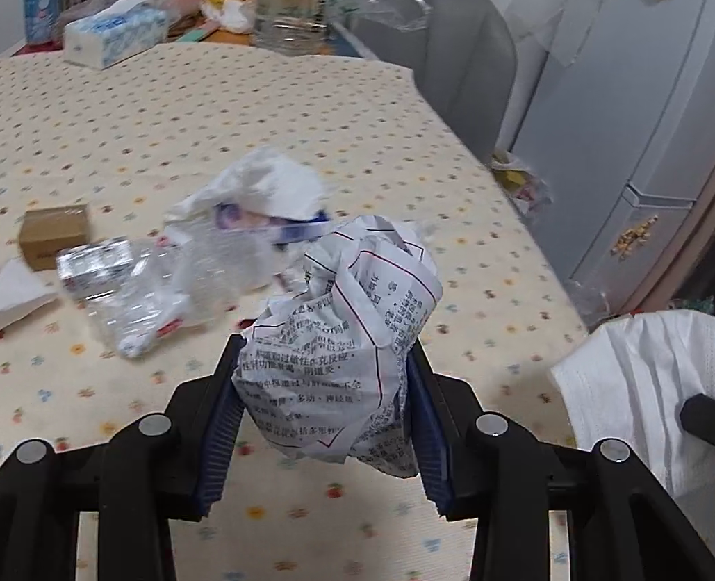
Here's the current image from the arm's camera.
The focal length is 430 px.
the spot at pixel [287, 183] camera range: 26.5 cm
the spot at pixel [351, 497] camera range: 18.4 cm
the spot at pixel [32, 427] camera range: 15.7 cm
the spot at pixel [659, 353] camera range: 16.9 cm
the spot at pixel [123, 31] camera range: 42.6 cm
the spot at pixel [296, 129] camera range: 40.8 cm
